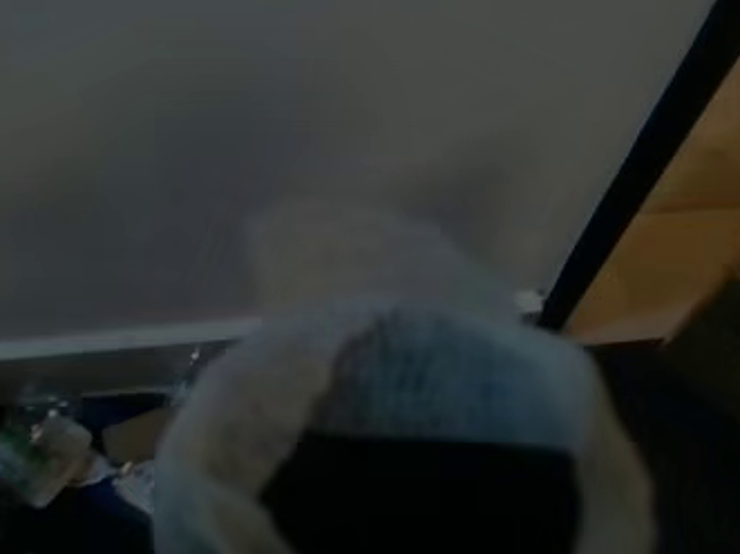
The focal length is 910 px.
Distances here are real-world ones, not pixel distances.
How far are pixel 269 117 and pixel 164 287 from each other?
0.187 m

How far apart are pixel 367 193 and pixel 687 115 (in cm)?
18.6

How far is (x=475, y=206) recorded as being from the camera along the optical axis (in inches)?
23.46

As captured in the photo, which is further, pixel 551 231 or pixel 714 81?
pixel 551 231

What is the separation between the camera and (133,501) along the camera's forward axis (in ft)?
2.220

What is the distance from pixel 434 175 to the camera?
0.558 metres

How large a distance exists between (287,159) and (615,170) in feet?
0.690

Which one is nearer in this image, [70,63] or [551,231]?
[70,63]

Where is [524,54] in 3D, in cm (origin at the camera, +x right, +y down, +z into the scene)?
(7.9, -11.6, 47.8)

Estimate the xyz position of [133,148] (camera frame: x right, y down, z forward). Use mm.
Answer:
(-129, -70, 488)

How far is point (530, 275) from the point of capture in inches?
27.28

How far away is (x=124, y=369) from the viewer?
0.691m

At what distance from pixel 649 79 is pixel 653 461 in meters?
0.355

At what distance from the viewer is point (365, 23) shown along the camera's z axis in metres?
0.439

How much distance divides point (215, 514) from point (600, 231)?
549mm

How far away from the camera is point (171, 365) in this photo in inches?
27.55

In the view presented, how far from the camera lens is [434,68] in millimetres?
474

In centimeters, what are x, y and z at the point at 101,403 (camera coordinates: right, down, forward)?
(-21.2, 9.9, 70.9)

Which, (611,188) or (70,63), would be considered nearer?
(70,63)

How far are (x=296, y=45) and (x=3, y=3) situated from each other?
0.137 m

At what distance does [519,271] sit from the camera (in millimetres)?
688
